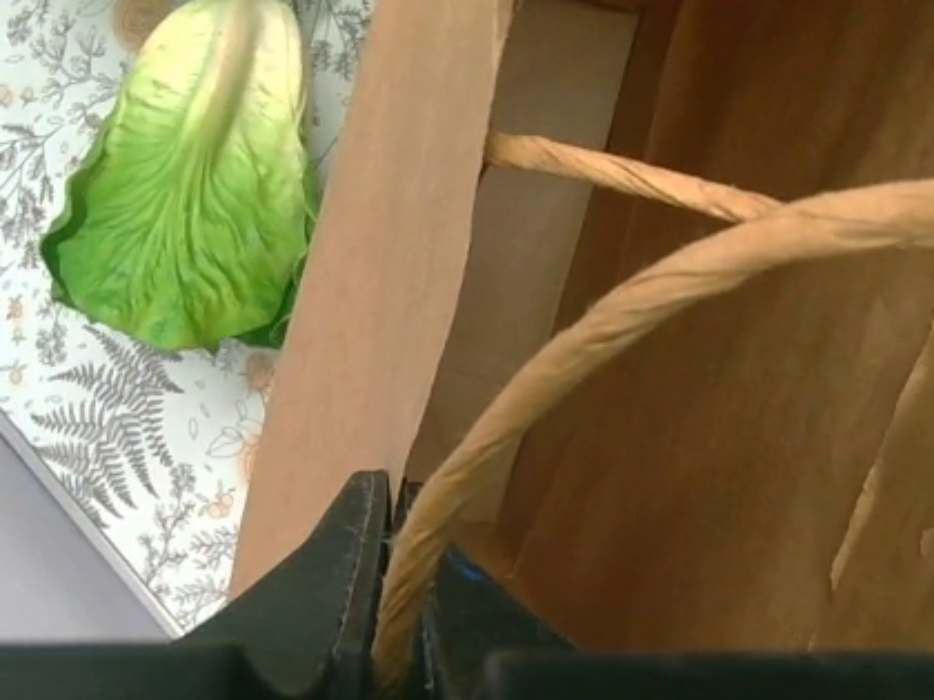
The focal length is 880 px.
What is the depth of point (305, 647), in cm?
7.7
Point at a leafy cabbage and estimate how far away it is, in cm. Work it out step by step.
Location: (176, 245)
Edge pixels: (139, 339), (287, 6)
Size in pixels = √((287 - 139)² + (339 - 6)²) = 364 px
Real size ≈ 17.2 cm
Depth = focal length · real size / size in pixels = 880 · 17.2 / 364 = 41.6 cm
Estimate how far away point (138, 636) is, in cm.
55.9
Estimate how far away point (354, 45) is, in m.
0.446
